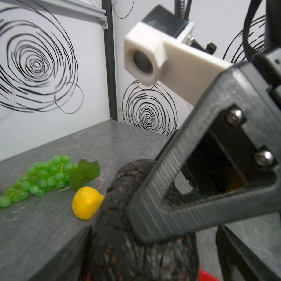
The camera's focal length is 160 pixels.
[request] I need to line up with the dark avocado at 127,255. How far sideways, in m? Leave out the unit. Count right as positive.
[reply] -0.011
